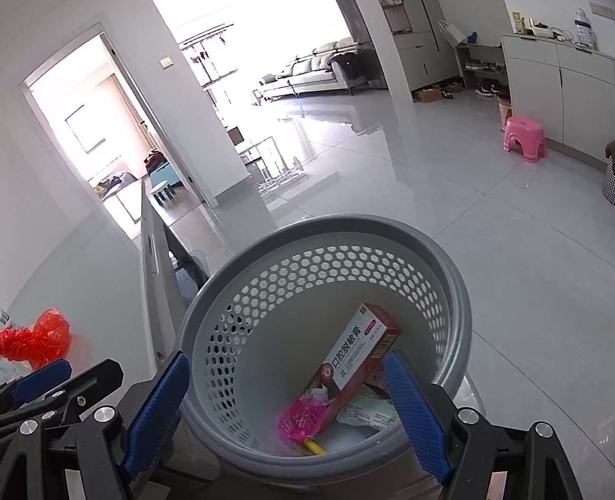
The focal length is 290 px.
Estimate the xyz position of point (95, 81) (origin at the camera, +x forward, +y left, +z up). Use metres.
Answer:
(3.874, 3.973, 3.496)

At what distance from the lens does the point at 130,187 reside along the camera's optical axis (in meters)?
0.938

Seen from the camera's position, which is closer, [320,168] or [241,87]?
[320,168]

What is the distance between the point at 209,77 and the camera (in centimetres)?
538.1

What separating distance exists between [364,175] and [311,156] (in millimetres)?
767

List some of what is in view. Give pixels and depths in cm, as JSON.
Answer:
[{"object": "yellow stick", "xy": [315, 447], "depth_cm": 35.2}, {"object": "toothpaste box", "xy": [359, 355], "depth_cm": 32.4}]

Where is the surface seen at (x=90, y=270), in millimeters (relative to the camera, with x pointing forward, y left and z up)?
(471, 437, -28)

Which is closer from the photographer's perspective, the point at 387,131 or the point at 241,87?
the point at 387,131

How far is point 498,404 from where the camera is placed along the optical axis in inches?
25.84

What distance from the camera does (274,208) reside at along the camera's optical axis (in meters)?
2.007

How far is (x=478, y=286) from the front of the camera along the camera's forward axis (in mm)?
1003

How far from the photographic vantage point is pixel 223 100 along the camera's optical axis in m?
5.662

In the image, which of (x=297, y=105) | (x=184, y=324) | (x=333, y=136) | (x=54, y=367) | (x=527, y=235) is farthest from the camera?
(x=297, y=105)

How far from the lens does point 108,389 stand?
11.9 cm

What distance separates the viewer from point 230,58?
5346mm

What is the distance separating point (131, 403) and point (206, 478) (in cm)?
23.1

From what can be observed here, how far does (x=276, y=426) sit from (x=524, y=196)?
164.3cm

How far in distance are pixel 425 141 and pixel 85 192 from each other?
2727 millimetres
